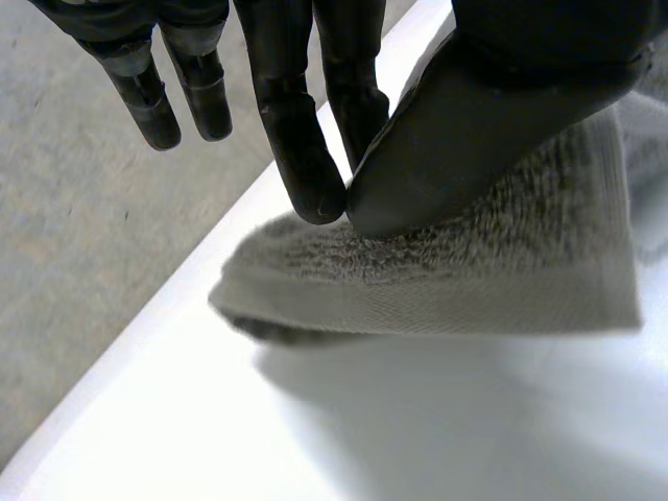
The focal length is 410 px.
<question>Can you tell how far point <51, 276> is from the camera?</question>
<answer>about 51.9cm</answer>
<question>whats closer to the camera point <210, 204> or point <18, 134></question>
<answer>point <18, 134></answer>
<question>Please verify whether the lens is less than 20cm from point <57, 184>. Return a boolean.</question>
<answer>false</answer>
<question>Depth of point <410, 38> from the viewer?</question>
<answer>about 66.9cm</answer>
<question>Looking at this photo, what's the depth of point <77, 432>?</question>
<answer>about 44.8cm</answer>
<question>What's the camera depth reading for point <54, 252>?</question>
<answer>about 51.8cm</answer>
